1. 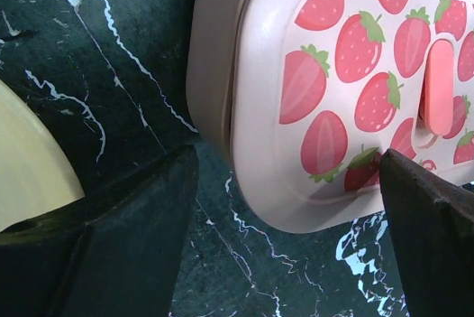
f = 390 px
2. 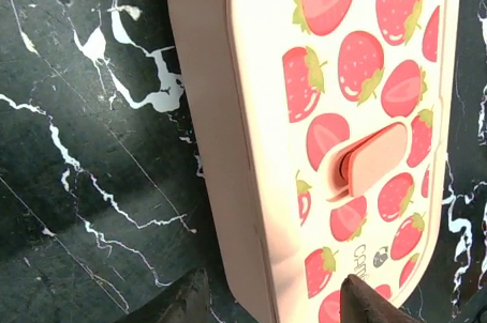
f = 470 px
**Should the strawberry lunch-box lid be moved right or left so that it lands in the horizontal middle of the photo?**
left

